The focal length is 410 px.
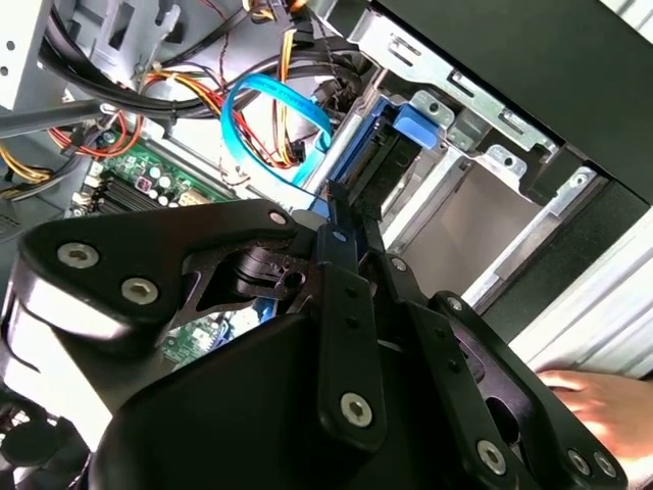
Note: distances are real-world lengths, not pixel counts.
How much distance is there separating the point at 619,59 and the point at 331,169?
10.5 centimetres

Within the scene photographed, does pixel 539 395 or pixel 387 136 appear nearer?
pixel 539 395

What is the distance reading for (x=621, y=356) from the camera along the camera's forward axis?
37.3 centimetres

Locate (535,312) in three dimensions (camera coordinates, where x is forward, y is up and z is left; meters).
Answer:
(0.162, -0.028, -0.085)

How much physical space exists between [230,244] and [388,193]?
0.297 feet

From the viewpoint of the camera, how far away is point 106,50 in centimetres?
24.2

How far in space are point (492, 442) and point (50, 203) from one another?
38.8 centimetres

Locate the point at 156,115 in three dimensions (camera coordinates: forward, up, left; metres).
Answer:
(0.250, 0.079, 0.105)

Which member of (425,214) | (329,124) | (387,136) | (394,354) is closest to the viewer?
(394,354)

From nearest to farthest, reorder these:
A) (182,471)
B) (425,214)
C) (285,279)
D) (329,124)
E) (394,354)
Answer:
(182,471), (394,354), (285,279), (329,124), (425,214)

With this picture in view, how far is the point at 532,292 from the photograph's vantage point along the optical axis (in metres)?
0.159

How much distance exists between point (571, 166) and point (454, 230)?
0.415 feet

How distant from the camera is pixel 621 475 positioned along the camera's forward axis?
0.265 feet

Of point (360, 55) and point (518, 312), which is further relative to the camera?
point (360, 55)

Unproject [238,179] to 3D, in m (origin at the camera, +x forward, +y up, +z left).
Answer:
(0.314, 0.050, 0.067)

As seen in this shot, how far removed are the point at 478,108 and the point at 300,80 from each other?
7.11 inches

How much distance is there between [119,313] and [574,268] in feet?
0.512

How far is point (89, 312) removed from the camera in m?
0.064

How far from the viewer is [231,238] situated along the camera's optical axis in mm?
95

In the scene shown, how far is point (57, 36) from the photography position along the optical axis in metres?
0.182

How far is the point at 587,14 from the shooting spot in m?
0.122

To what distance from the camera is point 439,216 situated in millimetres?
310

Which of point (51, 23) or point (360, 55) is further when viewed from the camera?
point (360, 55)
